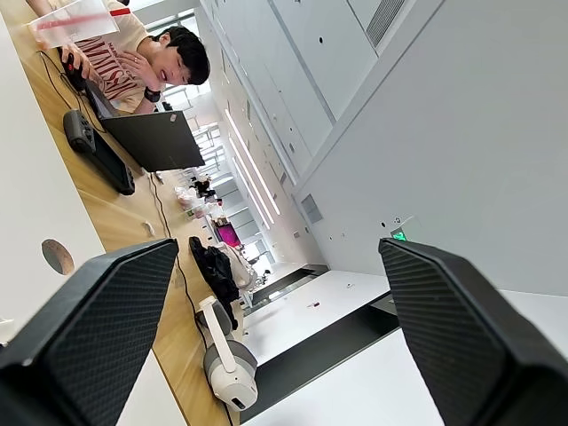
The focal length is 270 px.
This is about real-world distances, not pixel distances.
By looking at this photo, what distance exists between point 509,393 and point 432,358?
2.4cm

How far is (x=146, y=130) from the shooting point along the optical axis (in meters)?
0.848

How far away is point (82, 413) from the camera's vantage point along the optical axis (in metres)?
0.058

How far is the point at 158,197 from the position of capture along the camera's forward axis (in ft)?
3.514

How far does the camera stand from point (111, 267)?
0.070m

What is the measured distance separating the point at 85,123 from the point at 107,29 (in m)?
0.273

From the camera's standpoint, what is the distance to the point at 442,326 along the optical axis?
69mm

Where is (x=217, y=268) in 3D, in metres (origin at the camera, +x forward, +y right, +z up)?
(1.333, -0.313, -0.192)

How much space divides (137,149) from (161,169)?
159mm

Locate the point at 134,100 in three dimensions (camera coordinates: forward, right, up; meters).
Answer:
(1.144, -0.621, 0.546)

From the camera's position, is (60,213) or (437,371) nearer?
(437,371)

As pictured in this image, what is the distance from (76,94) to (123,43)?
47.6cm

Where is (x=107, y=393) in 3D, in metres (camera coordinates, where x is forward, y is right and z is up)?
(0.066, -0.042, -0.040)

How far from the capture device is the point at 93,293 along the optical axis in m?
0.063

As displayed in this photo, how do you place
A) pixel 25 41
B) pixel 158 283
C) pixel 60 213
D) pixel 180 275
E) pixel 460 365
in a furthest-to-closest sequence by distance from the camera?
pixel 180 275 → pixel 25 41 → pixel 60 213 → pixel 158 283 → pixel 460 365

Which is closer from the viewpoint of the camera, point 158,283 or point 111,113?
point 158,283

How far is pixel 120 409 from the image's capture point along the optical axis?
7.1 centimetres

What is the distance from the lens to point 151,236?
0.738 metres

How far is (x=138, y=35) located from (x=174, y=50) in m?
0.164

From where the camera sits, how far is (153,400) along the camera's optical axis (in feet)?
1.219

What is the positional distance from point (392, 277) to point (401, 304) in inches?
0.40

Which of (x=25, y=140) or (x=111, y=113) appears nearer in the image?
(x=25, y=140)

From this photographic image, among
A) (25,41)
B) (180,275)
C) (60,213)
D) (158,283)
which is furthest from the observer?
(180,275)
